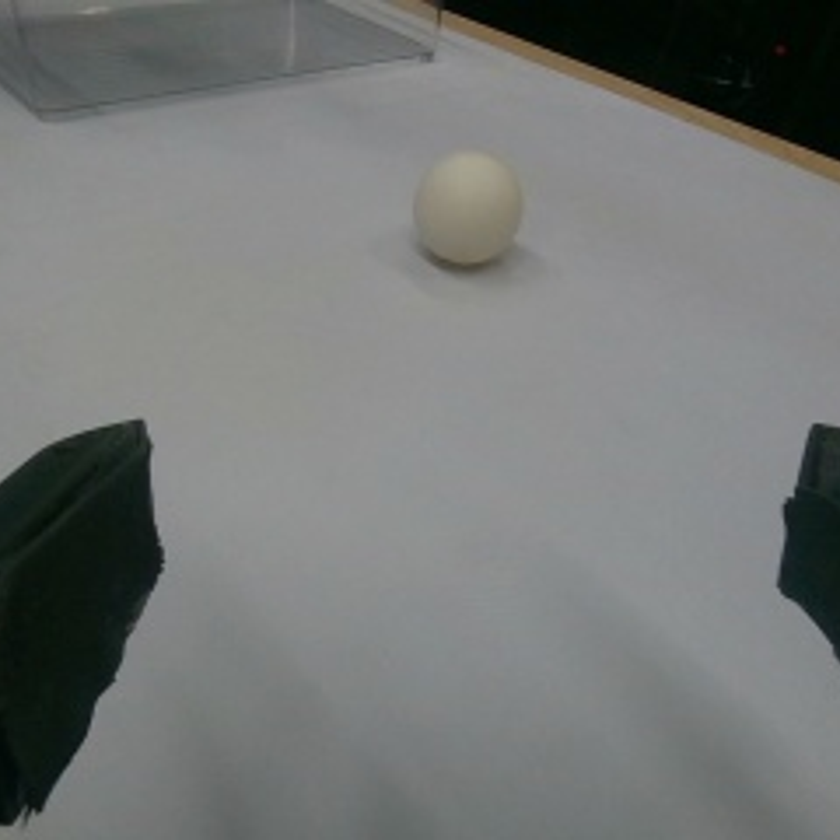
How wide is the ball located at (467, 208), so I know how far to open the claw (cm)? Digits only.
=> 3.8
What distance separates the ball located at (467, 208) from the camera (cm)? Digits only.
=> 26.0
